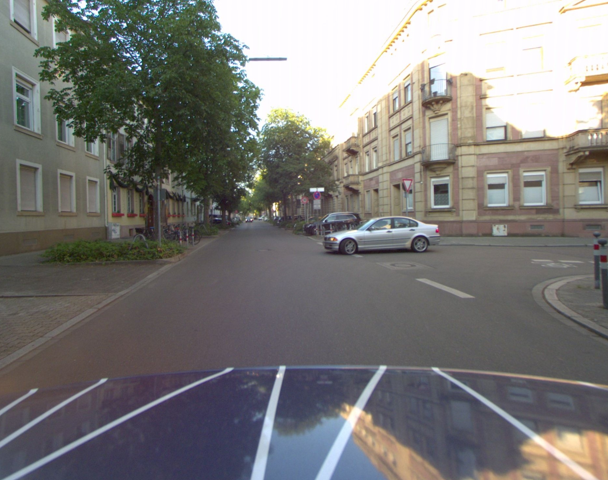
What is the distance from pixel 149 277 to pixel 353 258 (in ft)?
22.6

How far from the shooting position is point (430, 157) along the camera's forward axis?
1786 cm

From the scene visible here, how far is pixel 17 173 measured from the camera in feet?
36.1

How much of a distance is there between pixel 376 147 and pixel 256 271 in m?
19.9

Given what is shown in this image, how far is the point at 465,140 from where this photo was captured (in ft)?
54.6

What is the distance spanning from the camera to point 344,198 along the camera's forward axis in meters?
34.1

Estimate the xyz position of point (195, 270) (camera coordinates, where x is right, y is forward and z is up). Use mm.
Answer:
(-3480, 9276, -953)

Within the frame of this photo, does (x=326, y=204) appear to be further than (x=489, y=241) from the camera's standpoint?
Yes

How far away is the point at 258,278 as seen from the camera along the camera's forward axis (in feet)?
25.5

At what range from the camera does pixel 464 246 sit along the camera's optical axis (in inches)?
587

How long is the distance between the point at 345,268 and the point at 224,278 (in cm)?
353

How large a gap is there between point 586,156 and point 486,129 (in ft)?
14.3

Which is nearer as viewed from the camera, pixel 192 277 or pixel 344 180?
pixel 192 277

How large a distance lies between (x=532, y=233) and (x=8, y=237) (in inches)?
943

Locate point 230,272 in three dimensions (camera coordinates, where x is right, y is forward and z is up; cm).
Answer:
(-222, 884, -94)

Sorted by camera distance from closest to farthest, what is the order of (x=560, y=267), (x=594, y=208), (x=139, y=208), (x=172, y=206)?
(x=560, y=267), (x=594, y=208), (x=139, y=208), (x=172, y=206)

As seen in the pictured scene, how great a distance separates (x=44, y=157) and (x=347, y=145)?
24.0 m

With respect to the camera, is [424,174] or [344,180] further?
[344,180]

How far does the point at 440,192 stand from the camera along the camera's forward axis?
21.6m

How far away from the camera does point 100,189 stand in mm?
17382

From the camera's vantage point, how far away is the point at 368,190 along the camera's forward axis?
27052 mm

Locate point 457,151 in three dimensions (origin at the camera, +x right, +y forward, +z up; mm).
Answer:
(8478, 16912, 5007)

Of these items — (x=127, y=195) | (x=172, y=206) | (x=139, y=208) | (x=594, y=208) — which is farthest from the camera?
(x=172, y=206)
